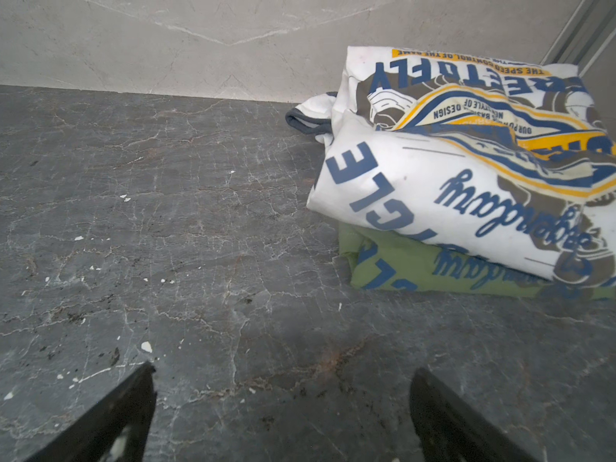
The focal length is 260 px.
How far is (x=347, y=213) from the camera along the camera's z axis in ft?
0.55

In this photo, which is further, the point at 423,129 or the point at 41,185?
the point at 41,185

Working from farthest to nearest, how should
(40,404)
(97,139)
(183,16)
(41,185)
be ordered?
(183,16) → (97,139) → (41,185) → (40,404)

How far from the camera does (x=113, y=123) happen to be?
0.31 metres

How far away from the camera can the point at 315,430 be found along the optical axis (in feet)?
0.47

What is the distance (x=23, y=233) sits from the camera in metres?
0.20

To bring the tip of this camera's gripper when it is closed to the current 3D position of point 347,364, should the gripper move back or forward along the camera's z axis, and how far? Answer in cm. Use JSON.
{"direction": "forward", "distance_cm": 7.2}

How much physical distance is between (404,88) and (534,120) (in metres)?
0.11

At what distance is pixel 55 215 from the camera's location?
0.22m

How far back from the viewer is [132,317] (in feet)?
0.56

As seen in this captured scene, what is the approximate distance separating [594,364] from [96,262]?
35.8 cm

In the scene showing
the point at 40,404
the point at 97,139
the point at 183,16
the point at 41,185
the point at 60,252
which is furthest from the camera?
the point at 183,16

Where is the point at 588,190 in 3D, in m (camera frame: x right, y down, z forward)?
(0.166, -0.022, 0.167)

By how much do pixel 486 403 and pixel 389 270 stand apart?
8.9 cm

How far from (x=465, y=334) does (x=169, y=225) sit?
0.24 m

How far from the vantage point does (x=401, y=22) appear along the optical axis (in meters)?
0.34

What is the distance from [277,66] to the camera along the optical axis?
37.9 cm

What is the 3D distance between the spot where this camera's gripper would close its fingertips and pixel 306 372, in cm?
7.4

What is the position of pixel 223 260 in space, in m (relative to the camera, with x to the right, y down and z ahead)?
(-0.069, 0.022, 0.205)

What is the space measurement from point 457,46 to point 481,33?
0.090 feet

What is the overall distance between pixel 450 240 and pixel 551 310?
11.0 centimetres

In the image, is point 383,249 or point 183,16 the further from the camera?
point 183,16

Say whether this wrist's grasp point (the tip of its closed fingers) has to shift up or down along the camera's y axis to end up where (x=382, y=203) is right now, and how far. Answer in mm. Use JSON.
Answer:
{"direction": "up", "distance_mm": 66}

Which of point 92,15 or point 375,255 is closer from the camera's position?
point 375,255

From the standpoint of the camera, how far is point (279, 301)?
7.40 inches

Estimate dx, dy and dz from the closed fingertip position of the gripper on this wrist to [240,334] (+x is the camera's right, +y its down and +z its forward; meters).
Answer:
(-0.039, 0.014, 0.076)

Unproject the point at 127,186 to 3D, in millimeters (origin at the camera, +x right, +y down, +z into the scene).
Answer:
(-182, -42, 248)
